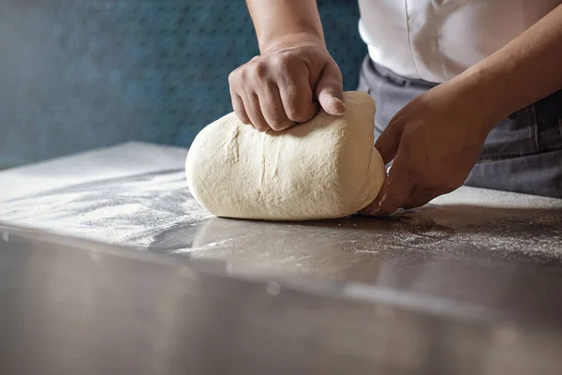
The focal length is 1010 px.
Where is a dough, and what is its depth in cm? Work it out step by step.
Location: (288, 167)
Endpoints: (187, 178), (380, 157)
Size in the image = √((380 - 187)² + (178 - 157)²) = 194 px
Actual size ≈ 17.0 cm
Distance from the camera = focal length × actual size / size in the image = 1010 × 17.0 / 194 = 88.5 cm
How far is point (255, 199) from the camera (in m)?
0.894
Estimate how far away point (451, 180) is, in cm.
89.9
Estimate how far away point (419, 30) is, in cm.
100.4
